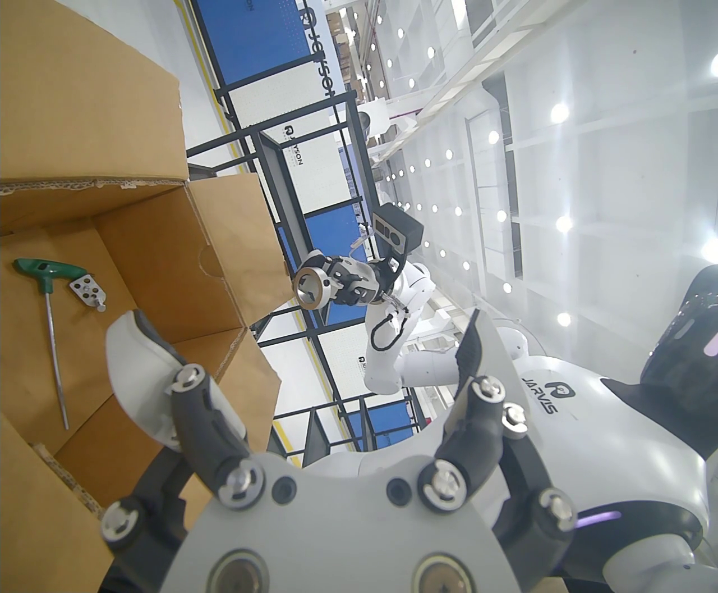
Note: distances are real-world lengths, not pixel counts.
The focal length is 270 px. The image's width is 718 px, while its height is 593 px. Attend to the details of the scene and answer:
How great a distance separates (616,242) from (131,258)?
525.5 centimetres

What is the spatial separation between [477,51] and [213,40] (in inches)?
141.16

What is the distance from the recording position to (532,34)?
3282 mm

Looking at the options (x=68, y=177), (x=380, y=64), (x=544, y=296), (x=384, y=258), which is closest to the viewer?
(x=68, y=177)

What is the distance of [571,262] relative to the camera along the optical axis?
4154mm

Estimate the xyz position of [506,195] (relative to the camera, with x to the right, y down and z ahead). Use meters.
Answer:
(2.962, -1.909, 4.750)

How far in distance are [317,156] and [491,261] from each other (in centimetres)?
442.2

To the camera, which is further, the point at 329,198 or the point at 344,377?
the point at 344,377

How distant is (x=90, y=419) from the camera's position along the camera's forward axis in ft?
0.954

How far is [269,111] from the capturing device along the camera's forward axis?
2606mm

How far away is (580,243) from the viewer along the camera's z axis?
395.1 cm

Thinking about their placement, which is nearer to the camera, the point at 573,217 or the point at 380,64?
the point at 573,217

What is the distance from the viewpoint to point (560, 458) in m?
0.292

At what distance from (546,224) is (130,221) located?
551.0 centimetres

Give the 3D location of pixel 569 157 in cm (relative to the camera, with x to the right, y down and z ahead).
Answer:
(329.9, -209.8, 370.2)

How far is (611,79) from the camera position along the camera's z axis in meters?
2.847

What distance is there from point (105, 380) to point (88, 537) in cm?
24.6

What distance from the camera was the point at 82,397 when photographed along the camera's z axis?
0.294 meters

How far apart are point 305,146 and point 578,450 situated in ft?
10.133

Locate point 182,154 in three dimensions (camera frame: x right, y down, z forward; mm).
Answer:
(-205, -187, 332)

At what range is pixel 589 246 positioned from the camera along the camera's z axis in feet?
12.650

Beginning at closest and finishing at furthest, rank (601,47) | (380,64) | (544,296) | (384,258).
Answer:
(384,258), (601,47), (544,296), (380,64)

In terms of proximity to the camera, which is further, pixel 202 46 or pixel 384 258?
pixel 202 46
